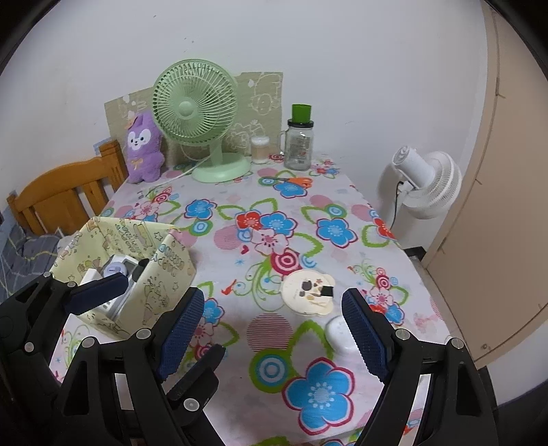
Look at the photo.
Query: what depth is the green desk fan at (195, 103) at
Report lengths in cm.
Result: Roughly 35.3 cm.
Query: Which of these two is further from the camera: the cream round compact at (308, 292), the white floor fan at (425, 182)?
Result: Probably the white floor fan.
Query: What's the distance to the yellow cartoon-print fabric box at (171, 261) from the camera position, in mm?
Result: The camera is 241 mm from the yellow cartoon-print fabric box at (171, 261).
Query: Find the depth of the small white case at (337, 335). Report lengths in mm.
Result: 227 mm.
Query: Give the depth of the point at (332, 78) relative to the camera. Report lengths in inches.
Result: The point at (332, 78) sits about 20.3 in away.
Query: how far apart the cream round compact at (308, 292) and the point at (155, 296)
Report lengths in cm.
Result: roughly 19.9 cm
